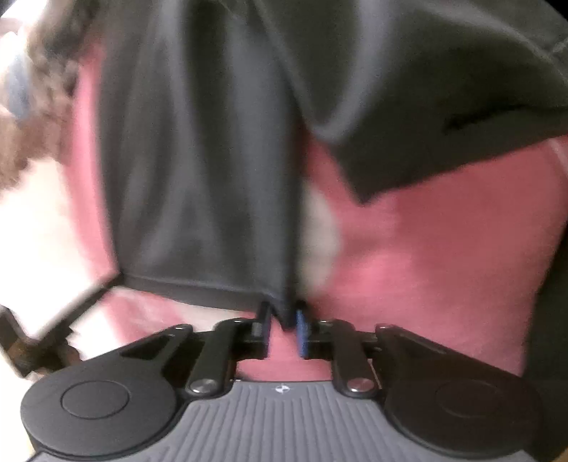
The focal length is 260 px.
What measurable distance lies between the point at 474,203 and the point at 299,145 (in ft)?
0.302

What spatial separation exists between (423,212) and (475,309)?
6.4 cm

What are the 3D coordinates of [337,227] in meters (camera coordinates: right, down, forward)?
(0.030, -0.002, 0.149)

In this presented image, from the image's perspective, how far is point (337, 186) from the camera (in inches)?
5.57

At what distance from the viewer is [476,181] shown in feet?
0.341

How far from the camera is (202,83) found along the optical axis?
0.130m

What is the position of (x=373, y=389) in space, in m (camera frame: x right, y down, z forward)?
(0.021, 0.036, 0.051)

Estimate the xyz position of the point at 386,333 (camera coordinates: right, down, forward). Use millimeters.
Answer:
(33, 33, 78)

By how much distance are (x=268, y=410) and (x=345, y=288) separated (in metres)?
0.119

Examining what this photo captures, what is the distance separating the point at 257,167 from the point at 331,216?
48 millimetres

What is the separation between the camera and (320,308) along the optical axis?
16.7 cm

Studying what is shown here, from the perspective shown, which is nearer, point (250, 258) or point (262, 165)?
point (262, 165)

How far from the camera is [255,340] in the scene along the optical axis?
86 millimetres

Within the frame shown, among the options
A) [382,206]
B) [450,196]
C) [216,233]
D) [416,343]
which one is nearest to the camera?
[416,343]

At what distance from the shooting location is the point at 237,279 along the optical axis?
0.164 metres

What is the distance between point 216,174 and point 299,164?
0.048 metres

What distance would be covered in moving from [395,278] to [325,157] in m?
0.077

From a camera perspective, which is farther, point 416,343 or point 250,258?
point 250,258

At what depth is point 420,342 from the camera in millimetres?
70

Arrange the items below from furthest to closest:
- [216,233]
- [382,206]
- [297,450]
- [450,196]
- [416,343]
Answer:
[216,233], [382,206], [450,196], [416,343], [297,450]

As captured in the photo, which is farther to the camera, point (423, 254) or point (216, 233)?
point (216, 233)

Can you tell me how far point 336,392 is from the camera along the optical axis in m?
0.053

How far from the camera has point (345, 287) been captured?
158 millimetres
